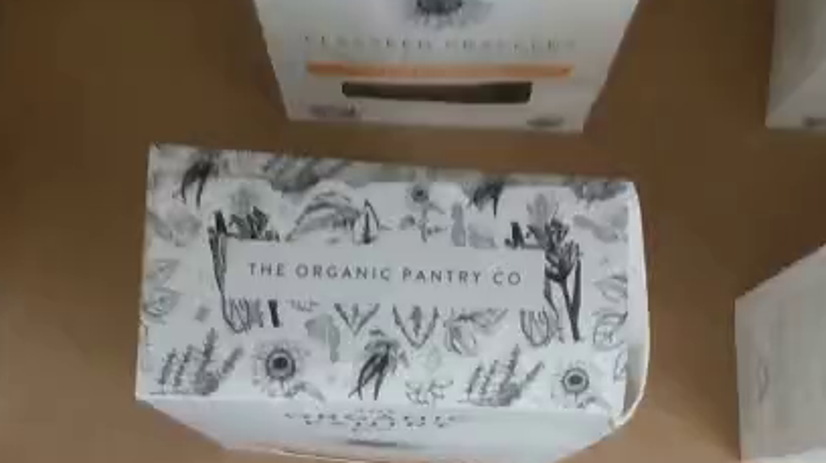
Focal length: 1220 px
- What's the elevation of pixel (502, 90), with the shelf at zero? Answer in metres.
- 0.045 m
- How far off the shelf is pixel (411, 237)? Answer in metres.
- 0.190 m
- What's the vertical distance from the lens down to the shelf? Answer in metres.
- 0.475 m
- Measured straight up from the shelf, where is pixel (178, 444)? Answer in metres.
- 0.000 m
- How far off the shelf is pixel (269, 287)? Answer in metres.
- 0.186 m
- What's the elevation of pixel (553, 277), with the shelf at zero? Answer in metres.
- 0.191 m
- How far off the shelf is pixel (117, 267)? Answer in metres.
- 0.000 m
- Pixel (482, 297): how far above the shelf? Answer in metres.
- 0.189 m
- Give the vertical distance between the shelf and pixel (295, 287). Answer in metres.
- 0.187 m
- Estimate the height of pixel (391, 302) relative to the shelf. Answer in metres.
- 0.188 m
